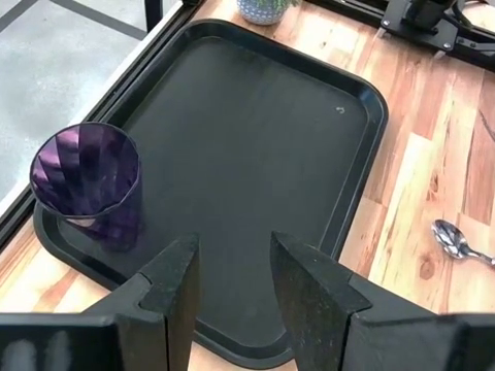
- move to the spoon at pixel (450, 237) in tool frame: 30.2 centimetres to the right; 15.0 centimetres down; 28.6 centimetres forward
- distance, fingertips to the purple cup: 26.5 centimetres
